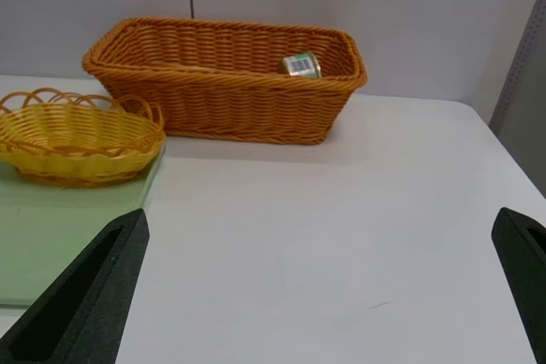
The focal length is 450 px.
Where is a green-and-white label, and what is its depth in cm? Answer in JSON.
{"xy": [300, 63], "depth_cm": 52.4}
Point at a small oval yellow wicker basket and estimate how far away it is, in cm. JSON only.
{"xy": [66, 138], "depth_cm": 46.2}
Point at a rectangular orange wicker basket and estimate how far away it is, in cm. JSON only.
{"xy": [224, 77], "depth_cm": 43.8}
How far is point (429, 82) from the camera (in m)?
0.640
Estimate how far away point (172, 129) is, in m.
0.511
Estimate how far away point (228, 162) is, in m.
0.482
